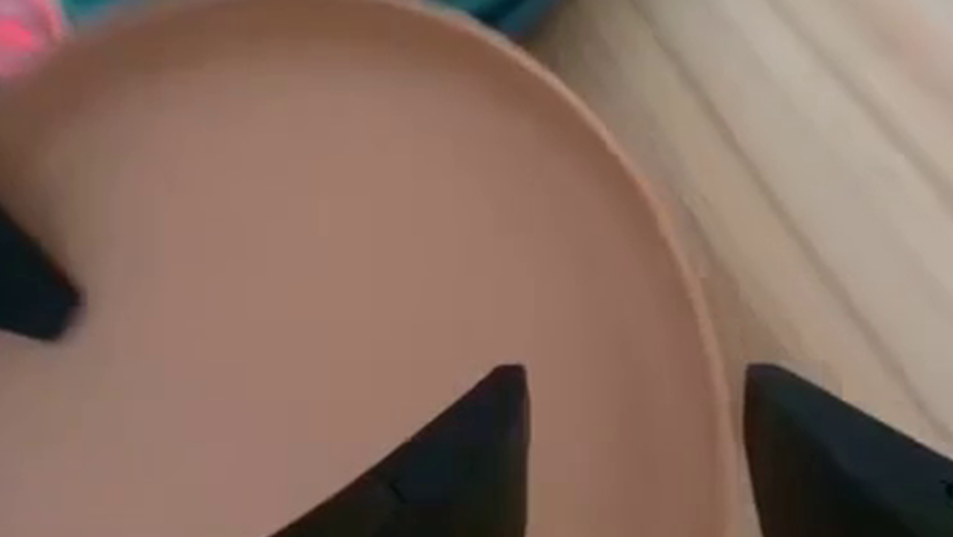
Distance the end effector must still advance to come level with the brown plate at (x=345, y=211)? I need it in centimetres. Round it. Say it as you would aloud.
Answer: nine centimetres
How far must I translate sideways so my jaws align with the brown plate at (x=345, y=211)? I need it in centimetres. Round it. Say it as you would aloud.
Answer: left six centimetres
